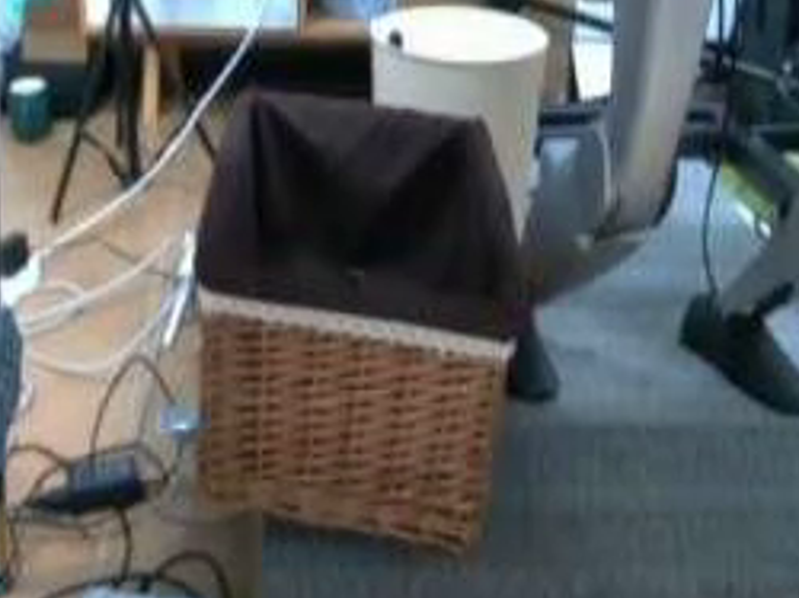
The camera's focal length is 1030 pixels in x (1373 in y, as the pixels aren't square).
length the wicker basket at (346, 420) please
It's about 27.6cm long.
